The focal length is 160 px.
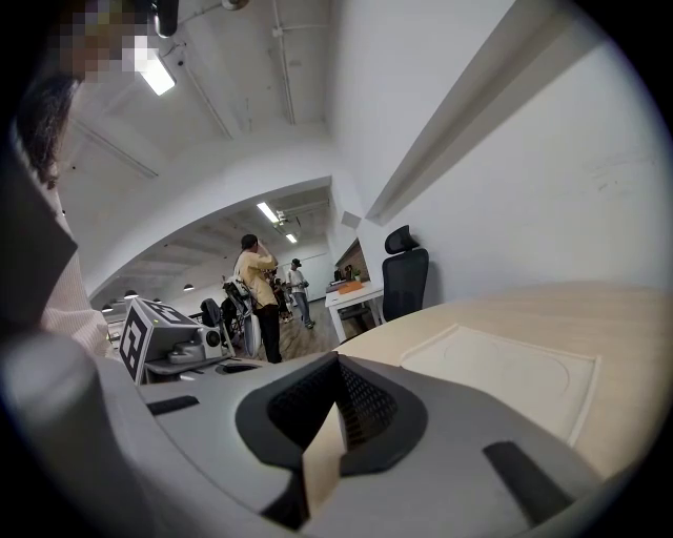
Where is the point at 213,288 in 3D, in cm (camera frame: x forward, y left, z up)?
(482.9, 442.4, -59.6)

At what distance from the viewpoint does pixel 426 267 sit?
926 millimetres

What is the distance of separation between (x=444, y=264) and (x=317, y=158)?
1.846m

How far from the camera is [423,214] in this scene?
95.1 cm

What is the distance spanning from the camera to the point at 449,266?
2.798ft

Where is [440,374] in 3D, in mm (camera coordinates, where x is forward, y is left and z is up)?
(170, -137, -138)

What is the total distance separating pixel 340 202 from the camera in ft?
5.731

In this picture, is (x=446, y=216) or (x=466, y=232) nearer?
(x=466, y=232)

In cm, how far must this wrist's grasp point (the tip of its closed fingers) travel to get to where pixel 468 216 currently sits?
87.3

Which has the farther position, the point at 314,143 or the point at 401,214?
the point at 314,143

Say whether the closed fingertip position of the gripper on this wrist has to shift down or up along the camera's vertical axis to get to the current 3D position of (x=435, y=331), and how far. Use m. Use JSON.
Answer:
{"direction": "down", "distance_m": 0.127}

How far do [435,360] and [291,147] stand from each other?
240.0cm

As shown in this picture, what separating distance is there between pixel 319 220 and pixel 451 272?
15.286 feet

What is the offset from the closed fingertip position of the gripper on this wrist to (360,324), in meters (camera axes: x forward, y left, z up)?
(1.266, -0.206, -0.416)

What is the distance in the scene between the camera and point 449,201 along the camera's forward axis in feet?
2.288

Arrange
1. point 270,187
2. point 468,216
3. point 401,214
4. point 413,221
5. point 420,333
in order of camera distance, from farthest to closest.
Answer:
point 270,187 > point 401,214 > point 413,221 > point 468,216 > point 420,333

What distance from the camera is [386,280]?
136.5 centimetres

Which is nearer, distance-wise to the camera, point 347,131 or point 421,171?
point 421,171

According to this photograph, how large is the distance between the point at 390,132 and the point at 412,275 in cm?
91.6

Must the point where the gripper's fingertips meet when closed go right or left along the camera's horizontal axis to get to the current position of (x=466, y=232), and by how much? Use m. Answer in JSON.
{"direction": "right", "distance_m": 0.653}

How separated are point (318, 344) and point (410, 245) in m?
2.157

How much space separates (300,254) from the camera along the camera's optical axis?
193.89 inches

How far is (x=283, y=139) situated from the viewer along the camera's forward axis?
5.531 feet

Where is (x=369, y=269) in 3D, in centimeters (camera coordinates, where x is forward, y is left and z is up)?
(207.6, -42.1, 2.9)

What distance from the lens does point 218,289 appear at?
487.0 cm

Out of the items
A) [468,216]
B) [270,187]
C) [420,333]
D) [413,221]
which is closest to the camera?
[420,333]

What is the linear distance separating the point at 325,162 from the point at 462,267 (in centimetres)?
185.0
